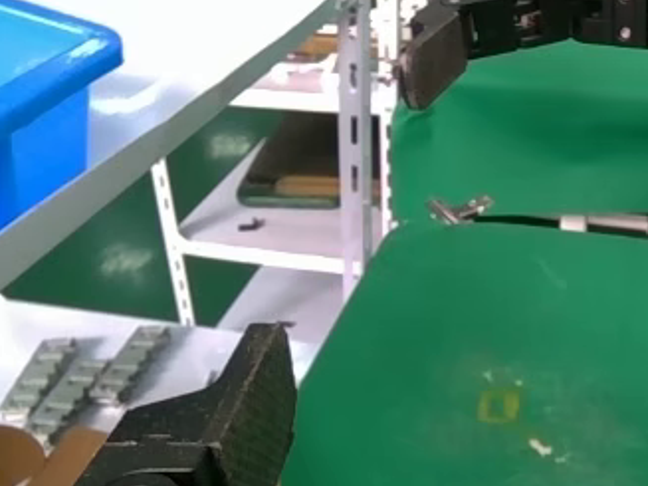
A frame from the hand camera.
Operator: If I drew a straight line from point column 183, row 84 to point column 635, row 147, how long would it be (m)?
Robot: Roughly 1.125 m in a straight line.
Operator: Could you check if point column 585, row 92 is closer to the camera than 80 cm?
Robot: No.
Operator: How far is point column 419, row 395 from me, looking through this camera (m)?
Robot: I'd estimate 0.729 m.
